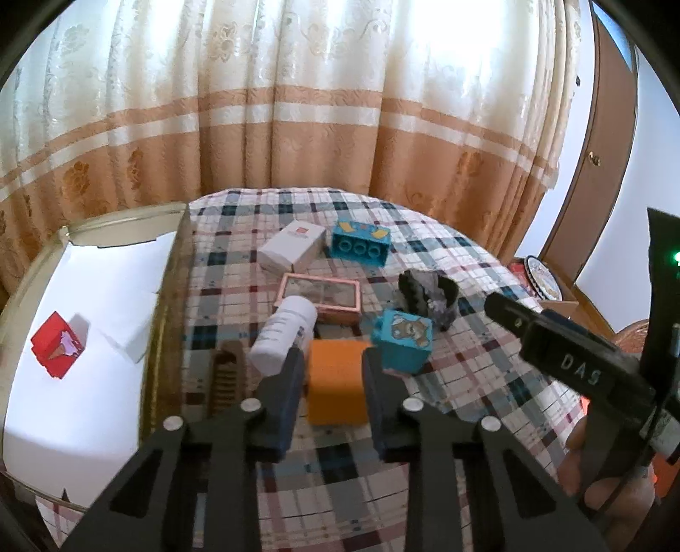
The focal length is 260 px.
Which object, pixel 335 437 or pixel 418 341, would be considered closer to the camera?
pixel 335 437

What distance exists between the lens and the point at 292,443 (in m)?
0.139

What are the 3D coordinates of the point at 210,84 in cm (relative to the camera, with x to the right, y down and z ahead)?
(-20.9, -35.5, 30.4)

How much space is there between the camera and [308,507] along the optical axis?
0.357ft

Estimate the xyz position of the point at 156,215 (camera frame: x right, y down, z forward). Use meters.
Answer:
(-0.202, -0.087, 0.240)

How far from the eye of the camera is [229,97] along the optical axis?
325 mm

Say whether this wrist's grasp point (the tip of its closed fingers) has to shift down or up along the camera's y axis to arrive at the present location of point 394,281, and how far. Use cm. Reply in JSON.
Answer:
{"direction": "up", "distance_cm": 4.4}

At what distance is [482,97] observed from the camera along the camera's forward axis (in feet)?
1.460

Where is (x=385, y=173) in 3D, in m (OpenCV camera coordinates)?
(0.110, -0.240, 0.490)

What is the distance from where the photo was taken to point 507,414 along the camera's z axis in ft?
0.512

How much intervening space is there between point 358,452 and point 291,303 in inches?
4.32

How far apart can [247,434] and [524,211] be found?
2.761 feet

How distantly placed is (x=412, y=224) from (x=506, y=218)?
1.528ft

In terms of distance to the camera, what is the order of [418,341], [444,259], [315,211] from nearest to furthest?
1. [418,341]
2. [444,259]
3. [315,211]

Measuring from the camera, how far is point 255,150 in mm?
398

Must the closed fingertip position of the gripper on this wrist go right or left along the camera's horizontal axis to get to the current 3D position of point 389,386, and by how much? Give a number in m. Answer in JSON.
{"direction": "right", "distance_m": 0.021}

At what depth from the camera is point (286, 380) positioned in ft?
0.299

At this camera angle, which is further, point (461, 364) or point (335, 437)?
point (461, 364)

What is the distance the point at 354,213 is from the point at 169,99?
1.373ft

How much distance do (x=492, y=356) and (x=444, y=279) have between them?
0.283 ft

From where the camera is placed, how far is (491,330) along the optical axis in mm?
225

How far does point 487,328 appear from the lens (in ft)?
0.742

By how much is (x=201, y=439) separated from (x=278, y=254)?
19.6cm

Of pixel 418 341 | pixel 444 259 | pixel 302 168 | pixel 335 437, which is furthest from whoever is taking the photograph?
pixel 302 168

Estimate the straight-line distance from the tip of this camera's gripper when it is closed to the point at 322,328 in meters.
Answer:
0.083

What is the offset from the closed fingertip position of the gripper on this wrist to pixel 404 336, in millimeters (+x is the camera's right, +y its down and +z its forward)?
(51, -3, 45)

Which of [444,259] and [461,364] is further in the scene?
[444,259]
